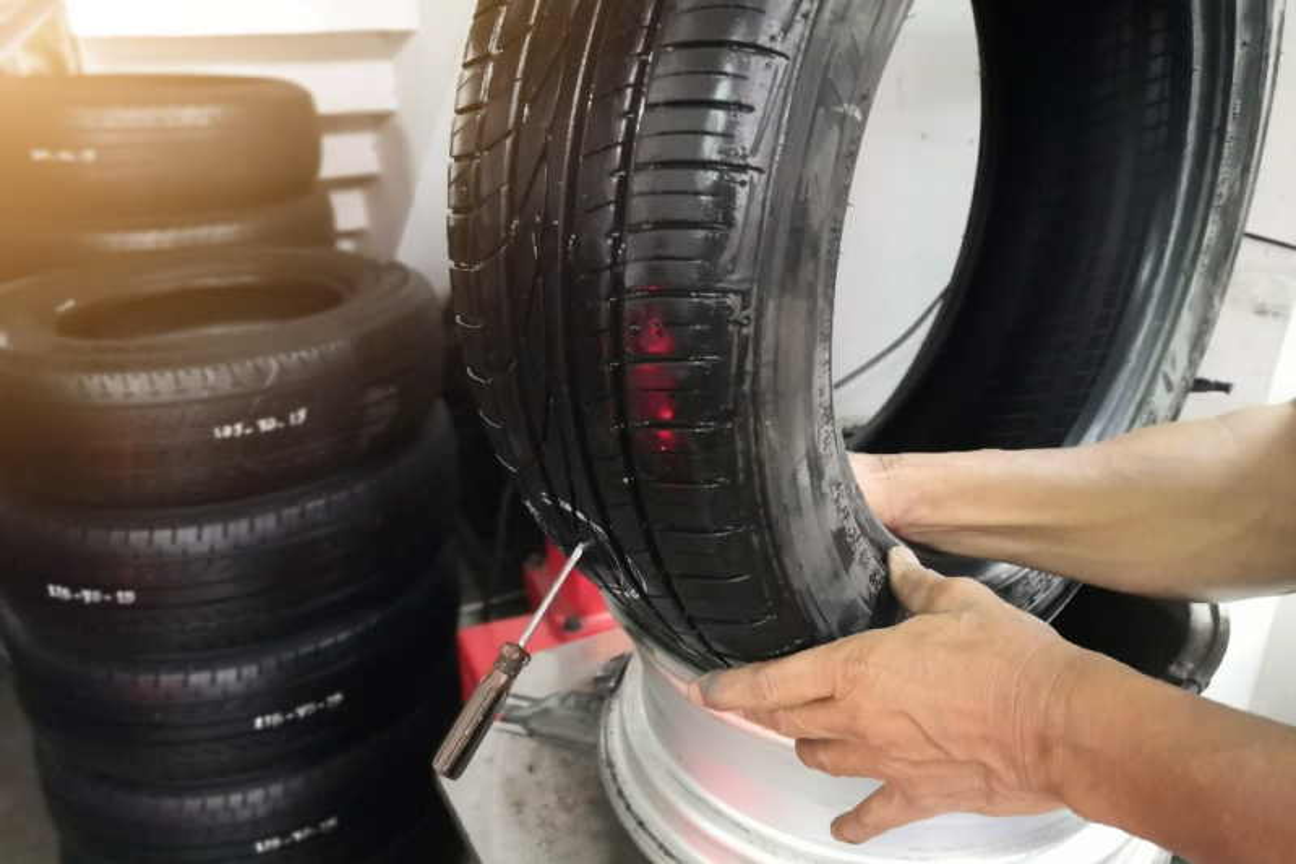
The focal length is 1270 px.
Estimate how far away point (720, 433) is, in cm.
61.7
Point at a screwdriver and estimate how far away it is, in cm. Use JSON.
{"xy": [493, 689], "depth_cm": 70.7}
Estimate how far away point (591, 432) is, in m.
0.65
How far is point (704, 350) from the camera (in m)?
0.60
